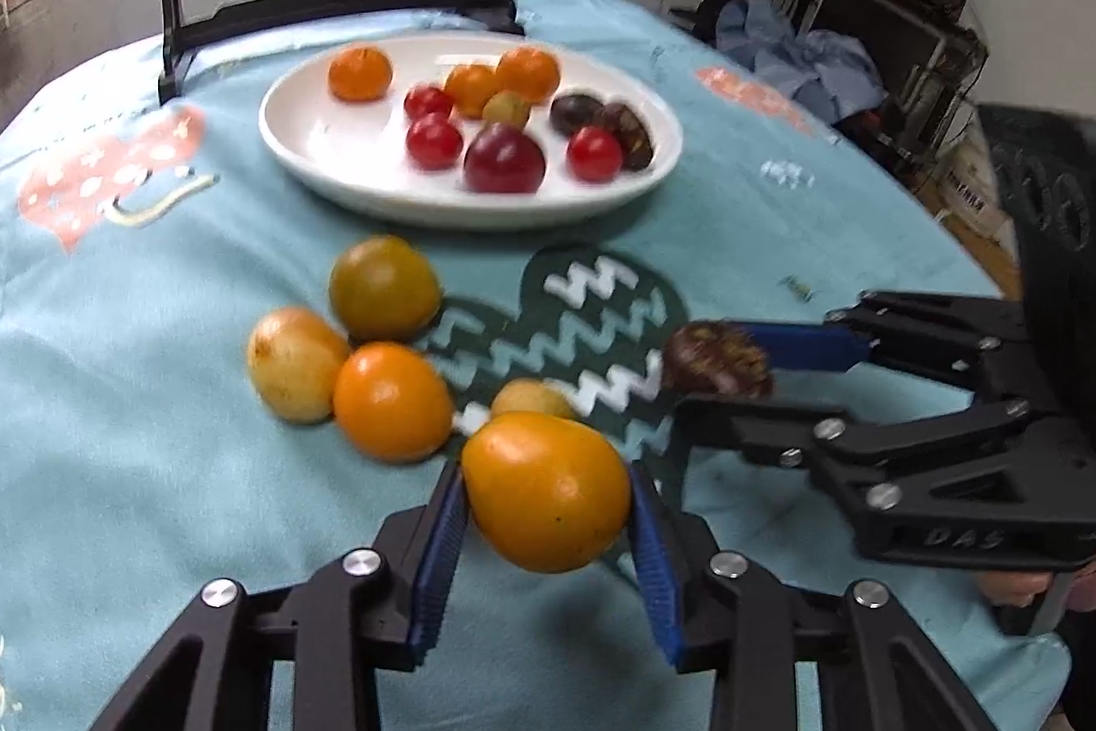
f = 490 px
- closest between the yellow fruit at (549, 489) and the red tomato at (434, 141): The yellow fruit.
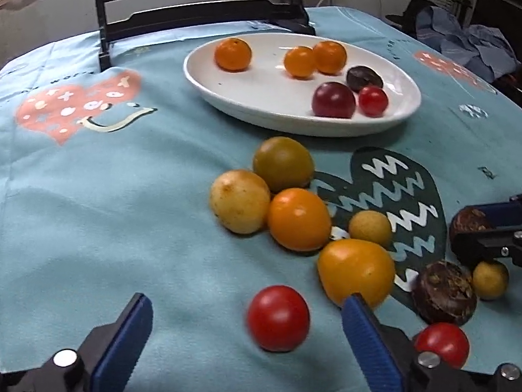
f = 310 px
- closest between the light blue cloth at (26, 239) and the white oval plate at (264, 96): The light blue cloth.
